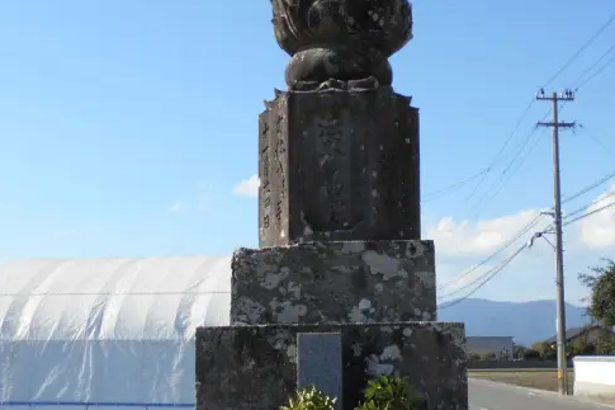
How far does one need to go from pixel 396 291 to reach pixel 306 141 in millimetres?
1024

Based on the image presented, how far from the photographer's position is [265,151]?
550 cm

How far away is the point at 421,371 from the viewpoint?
4.39 meters

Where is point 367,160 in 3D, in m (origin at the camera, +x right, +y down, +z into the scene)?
(0.34, -0.25, 5.12)

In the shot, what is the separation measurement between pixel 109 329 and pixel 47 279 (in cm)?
311

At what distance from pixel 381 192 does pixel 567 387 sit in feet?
100

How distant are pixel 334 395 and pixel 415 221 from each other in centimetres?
139

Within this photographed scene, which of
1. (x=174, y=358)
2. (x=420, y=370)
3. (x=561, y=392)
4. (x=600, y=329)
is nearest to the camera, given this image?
(x=420, y=370)

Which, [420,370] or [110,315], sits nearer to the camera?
[420,370]

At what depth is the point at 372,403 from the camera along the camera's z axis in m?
4.15

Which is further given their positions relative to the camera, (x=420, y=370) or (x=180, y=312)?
(x=180, y=312)

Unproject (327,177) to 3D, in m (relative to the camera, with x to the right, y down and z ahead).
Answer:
(0.12, -0.16, 5.11)

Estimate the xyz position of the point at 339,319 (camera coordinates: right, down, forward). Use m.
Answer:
(0.17, 0.61, 4.77)

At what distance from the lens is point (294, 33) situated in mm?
5391

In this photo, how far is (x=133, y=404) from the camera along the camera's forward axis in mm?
19079

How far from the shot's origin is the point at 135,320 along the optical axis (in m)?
20.0

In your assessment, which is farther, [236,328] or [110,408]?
[110,408]

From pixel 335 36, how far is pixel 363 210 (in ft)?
3.46

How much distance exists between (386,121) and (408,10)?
2.64ft

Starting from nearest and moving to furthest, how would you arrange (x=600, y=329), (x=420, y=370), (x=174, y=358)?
(x=420, y=370), (x=174, y=358), (x=600, y=329)

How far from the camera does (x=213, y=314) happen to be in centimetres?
1983

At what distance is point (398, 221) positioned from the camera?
5164mm

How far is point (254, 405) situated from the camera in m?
4.41
